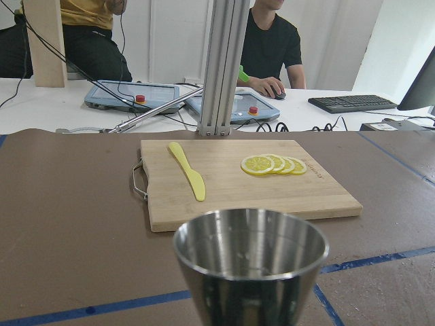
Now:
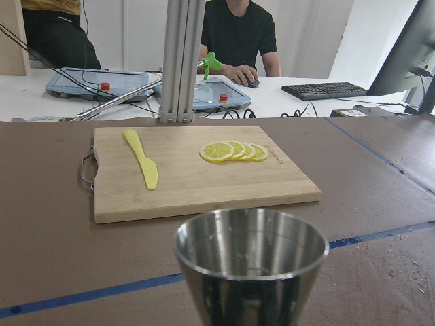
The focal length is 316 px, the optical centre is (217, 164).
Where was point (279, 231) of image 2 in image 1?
moved
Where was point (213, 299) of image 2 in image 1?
on the gripper
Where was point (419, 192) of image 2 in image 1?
out of view
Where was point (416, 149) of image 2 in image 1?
out of view
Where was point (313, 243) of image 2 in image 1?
on the gripper
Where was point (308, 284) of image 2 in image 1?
on the gripper
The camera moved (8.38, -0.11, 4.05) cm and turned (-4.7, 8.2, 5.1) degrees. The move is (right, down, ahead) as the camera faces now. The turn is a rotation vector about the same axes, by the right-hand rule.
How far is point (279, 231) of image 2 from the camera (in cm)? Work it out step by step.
In image 1: it moved, so can't triangulate
Depth ≈ 13.8 cm
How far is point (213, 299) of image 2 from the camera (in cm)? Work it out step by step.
In image 1: it moves with the camera, so can't triangulate
Depth ≈ 10.1 cm
